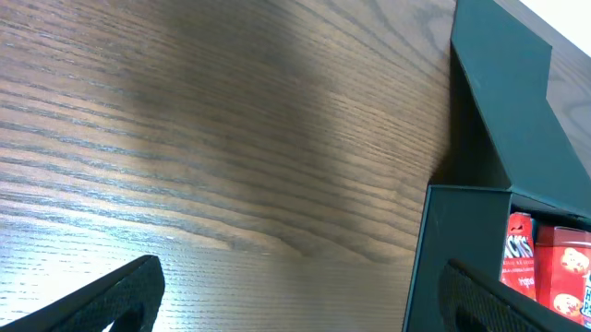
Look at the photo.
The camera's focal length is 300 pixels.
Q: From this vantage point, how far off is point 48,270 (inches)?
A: 6.8
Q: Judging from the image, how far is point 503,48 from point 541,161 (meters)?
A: 0.157
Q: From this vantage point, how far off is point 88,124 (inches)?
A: 7.2
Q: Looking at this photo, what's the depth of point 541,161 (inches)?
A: 11.4
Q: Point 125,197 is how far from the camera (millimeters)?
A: 191
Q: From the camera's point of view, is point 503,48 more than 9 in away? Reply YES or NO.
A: YES
